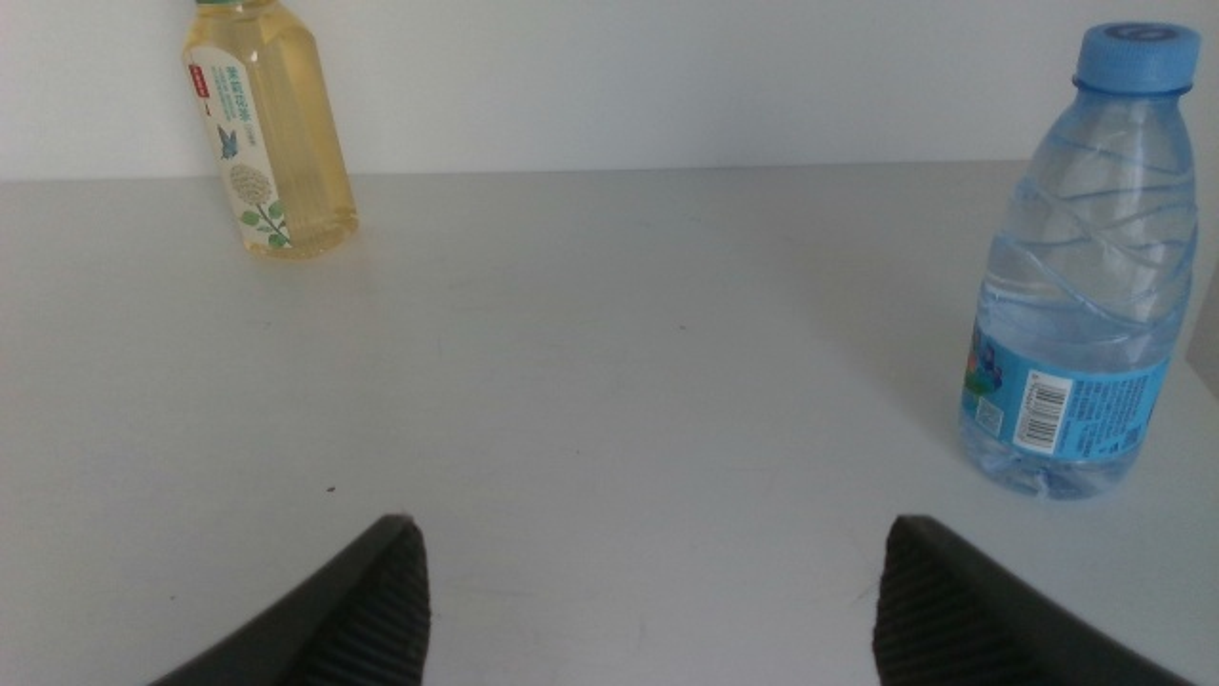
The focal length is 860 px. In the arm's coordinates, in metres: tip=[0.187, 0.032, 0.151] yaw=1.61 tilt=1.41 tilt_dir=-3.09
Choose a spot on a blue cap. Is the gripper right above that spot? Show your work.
Blue cap: pixel (1136, 54)
Spot straight below the gripper: below the image
Offset right in the image ~ 0.146 m
Offset up in the image ~ 0.171 m
Image right, in the arm's axes = (cos(yaw), sin(yaw)) = (cos(1.61), sin(1.61)) = (-0.039, 0.999)
Image up, in the arm's axes = (-sin(yaw), cos(yaw)) = (-0.999, -0.039)
Move = offset right * image right + offset up * image up = 0.146 * (-0.039, 0.999) + 0.171 * (-0.999, -0.039) = (-0.177, 0.139) m
Goal = tip + move = (0.187, 0.032) + (-0.177, 0.139) = (0.010, 0.171) m
Distance to move = sqrt((-0.177)**2 + 0.139**2) = 0.225 m
Lined up (within 0.02 m)? 0.225 >= 0.02, so no
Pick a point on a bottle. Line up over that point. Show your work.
Bottle: pixel (252, 60)
Spot straight below the gripper: below the image
Offset right in the image ~ -0.203 m
Offset up in the image ~ 0.393 m
Image right, in the arm's axes = (cos(yaw), sin(yaw)) = (cos(1.61), sin(1.61)) = (-0.039, 0.999)
Image up, in the arm's axes = (-sin(yaw), cos(yaw)) = (-0.999, -0.039)
Move = offset right * image right + offset up * image up = -0.203 * (-0.039, 0.999) + 0.393 * (-0.999, -0.039) = (-0.385, -0.218) m
Goal = tip + move = (0.187, 0.032) + (-0.385, -0.218) = (-0.198, -0.186) m
Distance to move = sqrt((-0.385)**2 + (-0.218)**2) = 0.442 m
Lined up before the move (within 0.02 m)? 0.442 >= 0.02, so no
